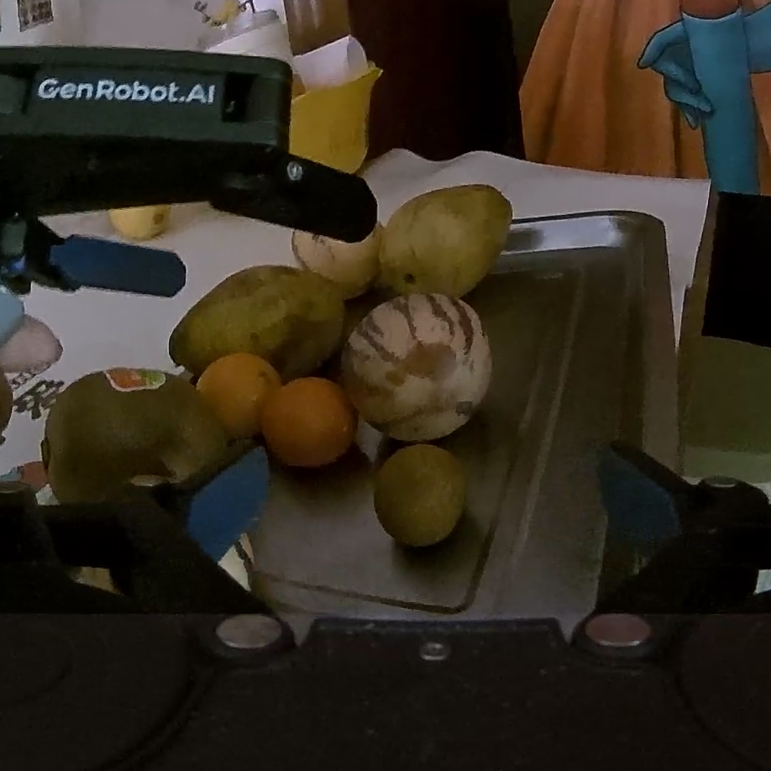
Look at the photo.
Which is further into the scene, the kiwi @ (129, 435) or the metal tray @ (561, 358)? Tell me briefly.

Looks like the metal tray.

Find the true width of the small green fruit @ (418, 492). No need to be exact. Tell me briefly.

The small green fruit @ (418, 492): about 0.03 m.

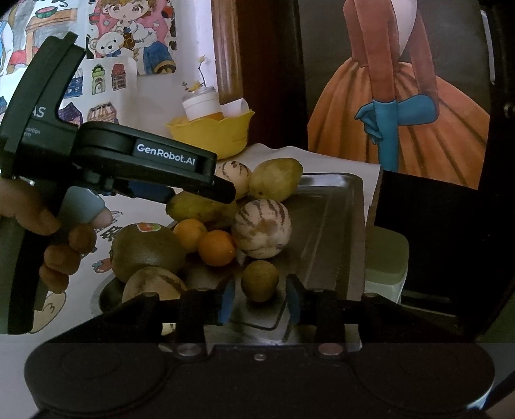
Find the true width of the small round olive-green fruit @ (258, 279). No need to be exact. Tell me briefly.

The small round olive-green fruit @ (258, 279): about 0.03 m.

